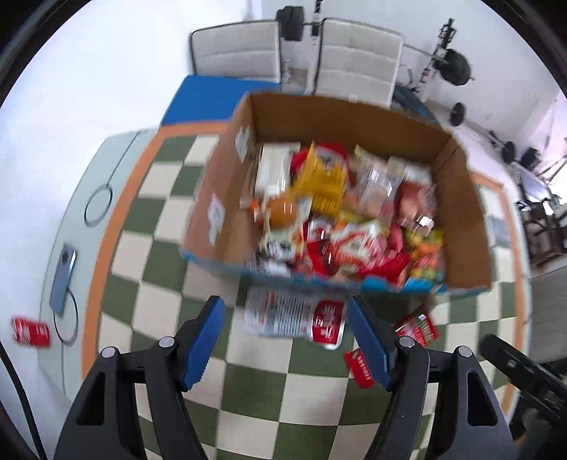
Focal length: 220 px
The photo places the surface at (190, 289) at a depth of 0.280 meters.
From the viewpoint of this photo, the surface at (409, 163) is 0.319 meters away.
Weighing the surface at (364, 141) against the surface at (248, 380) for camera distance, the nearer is the surface at (248, 380).
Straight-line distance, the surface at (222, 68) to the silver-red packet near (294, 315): 1.000 meters.
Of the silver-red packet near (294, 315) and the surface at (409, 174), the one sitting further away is the surface at (409, 174).
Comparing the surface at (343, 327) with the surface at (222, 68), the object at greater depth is the surface at (222, 68).
